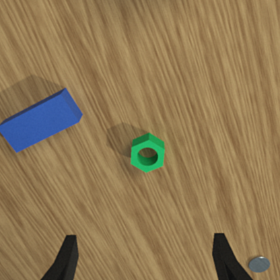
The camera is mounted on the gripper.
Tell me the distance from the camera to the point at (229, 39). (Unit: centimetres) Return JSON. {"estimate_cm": 23.0}
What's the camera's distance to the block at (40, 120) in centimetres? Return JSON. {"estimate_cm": 24.7}
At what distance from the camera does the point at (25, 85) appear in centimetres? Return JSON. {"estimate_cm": 25.1}
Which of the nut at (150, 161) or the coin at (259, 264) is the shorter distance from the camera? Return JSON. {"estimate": "nut"}
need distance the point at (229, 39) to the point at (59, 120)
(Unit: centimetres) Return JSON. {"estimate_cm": 13.6}
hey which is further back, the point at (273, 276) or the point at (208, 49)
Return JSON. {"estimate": "point at (273, 276)"}
